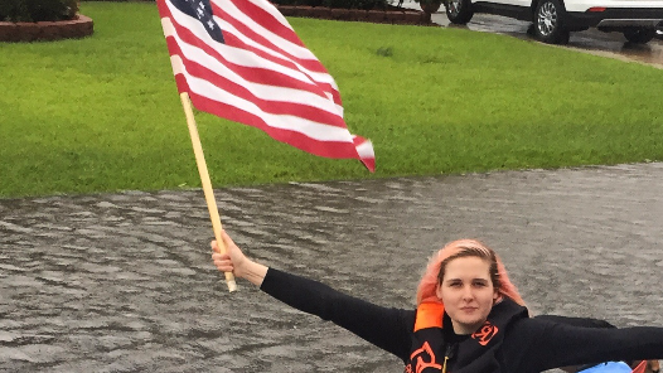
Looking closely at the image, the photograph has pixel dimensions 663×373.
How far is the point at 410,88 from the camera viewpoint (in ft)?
40.2

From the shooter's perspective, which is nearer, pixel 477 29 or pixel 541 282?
pixel 541 282

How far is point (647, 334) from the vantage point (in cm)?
333

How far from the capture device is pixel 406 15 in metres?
18.4

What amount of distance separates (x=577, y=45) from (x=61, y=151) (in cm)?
960

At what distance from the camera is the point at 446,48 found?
50.1 ft

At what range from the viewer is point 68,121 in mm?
10130

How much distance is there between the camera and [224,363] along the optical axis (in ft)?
17.3

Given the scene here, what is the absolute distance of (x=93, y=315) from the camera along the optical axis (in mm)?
5815

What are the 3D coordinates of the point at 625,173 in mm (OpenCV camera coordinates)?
(2371, -103, 9055)

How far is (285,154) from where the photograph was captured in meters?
9.43

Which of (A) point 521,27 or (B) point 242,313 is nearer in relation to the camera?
(B) point 242,313

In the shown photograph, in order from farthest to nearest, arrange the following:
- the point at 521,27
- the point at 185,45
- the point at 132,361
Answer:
the point at 521,27 → the point at 132,361 → the point at 185,45

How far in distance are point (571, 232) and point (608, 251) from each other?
45 cm

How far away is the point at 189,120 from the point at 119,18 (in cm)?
1428

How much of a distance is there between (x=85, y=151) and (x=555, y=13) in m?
9.20

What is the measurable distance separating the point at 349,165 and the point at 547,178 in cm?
160

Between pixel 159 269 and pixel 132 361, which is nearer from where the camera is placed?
pixel 132 361

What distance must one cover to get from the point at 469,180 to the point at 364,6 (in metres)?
10.4

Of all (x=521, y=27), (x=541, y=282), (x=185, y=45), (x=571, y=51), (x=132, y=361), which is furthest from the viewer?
(x=521, y=27)

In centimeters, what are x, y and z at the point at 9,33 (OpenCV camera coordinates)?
(-404, -194, 1471)

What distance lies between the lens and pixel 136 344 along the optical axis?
18.0 ft

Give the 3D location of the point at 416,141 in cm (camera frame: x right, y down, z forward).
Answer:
(73, -38, 978)
